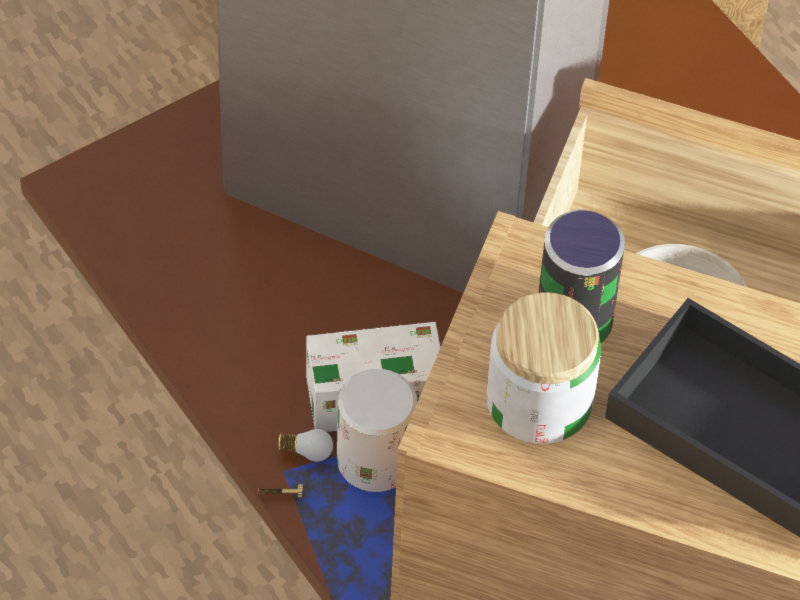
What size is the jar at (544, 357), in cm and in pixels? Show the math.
True span: about 12.8 cm
Edge pixels: (536, 443), (551, 293)
Span in the image = sqrt((551 - 536)^2 + (443 - 293)^2) = 151 px
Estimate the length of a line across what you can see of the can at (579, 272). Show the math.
True span: about 6.5 cm
Edge pixels: (541, 267), (619, 279)
Span in the image = sqrt((619 - 541)^2 + (279 - 267)^2) = 79 px
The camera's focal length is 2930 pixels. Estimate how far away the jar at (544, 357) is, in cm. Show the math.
Depth = focal length * true span / span in the image = 2930 * 12.8 / 151 = 248.4 cm
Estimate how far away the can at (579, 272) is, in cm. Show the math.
Depth = focal length * true span / span in the image = 2930 * 6.5 / 79 = 241.1 cm
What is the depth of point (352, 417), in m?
2.71
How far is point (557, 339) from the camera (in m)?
2.36
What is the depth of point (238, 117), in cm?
287.5
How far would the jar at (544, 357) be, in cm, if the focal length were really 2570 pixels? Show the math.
Depth = focal length * true span / span in the image = 2570 * 12.8 / 151 = 217.9 cm
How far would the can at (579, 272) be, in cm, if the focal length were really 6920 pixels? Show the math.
Depth = focal length * true span / span in the image = 6920 * 6.5 / 79 = 569.4 cm
